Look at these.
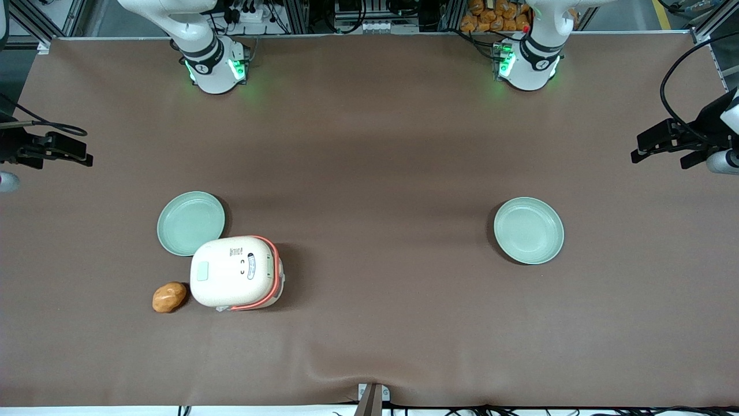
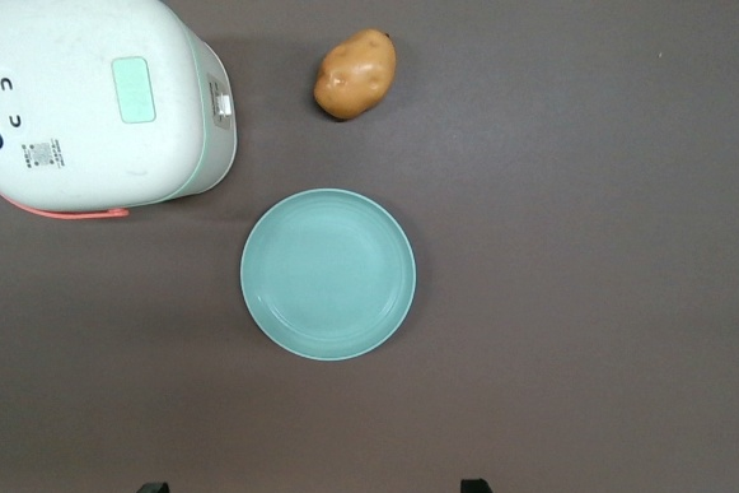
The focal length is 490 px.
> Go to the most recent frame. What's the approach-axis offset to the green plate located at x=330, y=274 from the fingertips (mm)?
Approx. 420 mm.
